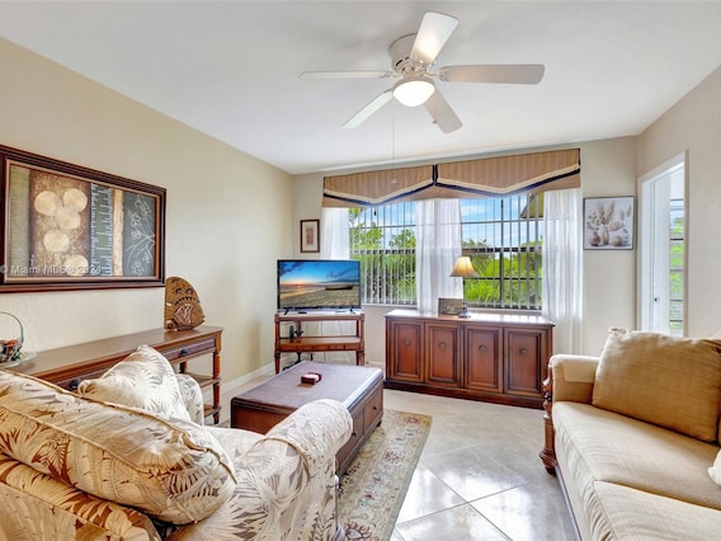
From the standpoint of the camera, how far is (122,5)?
1.60 m

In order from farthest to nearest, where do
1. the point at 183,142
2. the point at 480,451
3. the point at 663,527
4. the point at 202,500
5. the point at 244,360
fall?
the point at 244,360
the point at 183,142
the point at 480,451
the point at 663,527
the point at 202,500

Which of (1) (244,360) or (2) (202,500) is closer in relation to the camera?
(2) (202,500)

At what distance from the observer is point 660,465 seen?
1.37 meters

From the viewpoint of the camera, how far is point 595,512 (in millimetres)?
1206

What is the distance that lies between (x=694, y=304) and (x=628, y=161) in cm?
156

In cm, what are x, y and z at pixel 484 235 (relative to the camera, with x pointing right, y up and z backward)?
(138, 39, -394)

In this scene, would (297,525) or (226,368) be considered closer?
(297,525)

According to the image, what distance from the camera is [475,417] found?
9.72ft

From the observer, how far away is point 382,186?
163 inches

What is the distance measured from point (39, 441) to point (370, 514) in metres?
1.54

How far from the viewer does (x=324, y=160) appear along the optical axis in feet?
13.3

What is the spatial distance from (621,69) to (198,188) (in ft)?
10.7

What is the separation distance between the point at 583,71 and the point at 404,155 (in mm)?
1878

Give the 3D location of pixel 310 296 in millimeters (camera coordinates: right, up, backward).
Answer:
(-574, -295, -3880)

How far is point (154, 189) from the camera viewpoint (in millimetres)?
2641

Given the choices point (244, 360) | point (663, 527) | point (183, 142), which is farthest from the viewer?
point (244, 360)

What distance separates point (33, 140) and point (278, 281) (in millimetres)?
2287

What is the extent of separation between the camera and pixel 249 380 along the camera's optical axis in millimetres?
3723

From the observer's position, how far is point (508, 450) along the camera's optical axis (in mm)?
2438

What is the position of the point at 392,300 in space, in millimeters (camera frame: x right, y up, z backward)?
(395, -373, -4339)

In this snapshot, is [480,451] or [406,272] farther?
[406,272]

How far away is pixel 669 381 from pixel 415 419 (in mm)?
1694
